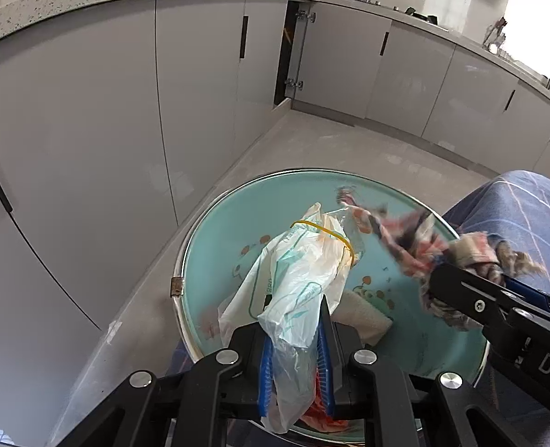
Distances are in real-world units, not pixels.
Q1. Could you work out the distance between the spot at pixel column 118, row 294 and the spot at pixel column 463, row 251?
A1. 74.6 cm.

Q2. please estimate depth for the spot at pixel column 463, row 251
A2. 12.3 cm.

Q3. What distance separates the spot at pixel column 118, row 294 from the camera?
A3. 64.2 cm.

Q4. Camera distance of the spot at pixel column 185, row 81?
A4. 61.5 cm.

Q5. How far does the spot at pixel column 398, row 302 lie from the point of view of this shot?
A5. 27.5 cm.

Q6. Please compare the spot at pixel column 408, row 208 and the spot at pixel column 473, row 382 and say which is nearer to the camera.
A6. The spot at pixel column 473, row 382.

